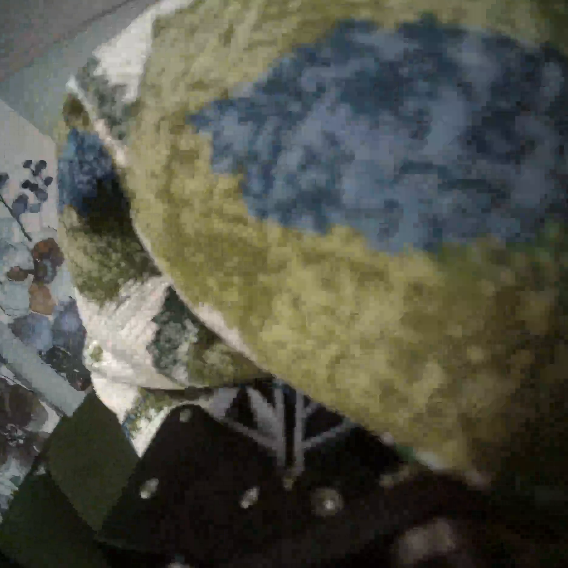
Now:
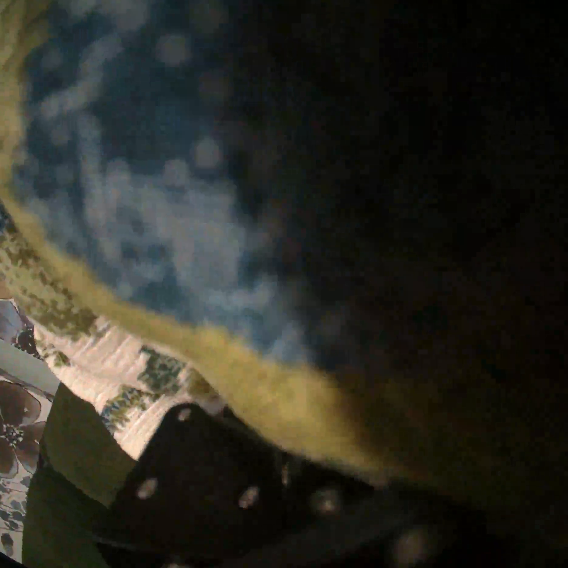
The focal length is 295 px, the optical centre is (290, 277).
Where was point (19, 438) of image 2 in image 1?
[20, 440]
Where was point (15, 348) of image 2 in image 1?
[40, 358]
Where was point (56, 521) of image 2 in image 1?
[42, 524]
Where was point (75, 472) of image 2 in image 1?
[71, 487]
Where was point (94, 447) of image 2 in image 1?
[94, 471]
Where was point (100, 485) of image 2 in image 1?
[90, 505]
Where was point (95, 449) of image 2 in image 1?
[95, 474]
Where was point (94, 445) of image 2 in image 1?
[95, 469]
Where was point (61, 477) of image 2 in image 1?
[56, 488]
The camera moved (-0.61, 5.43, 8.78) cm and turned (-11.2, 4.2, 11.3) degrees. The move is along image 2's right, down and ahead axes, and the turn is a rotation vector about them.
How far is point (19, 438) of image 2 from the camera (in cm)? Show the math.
In image 1: (20, 440)
Lens distortion: too large to triangulate
Estimated depth ≈ 67.9 cm
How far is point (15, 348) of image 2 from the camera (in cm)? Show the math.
In image 1: (40, 358)
Lens distortion: too large to triangulate
Estimated depth ≈ 72.7 cm
